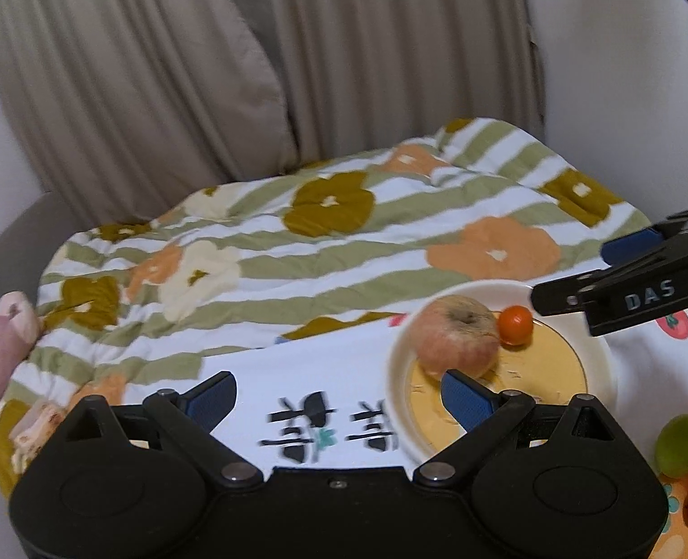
Prompt: closer to camera: the reddish apple at [455, 341] or the small orange at [516, 324]?
Response: The reddish apple

Prompt: Given point [355, 197] and the white printed cloth at [325, 369], return the one farther from the camera.
Response: Point [355, 197]

Prompt: Tell me the distance from the viewpoint to point [143, 182].
Response: About 118.3 centimetres

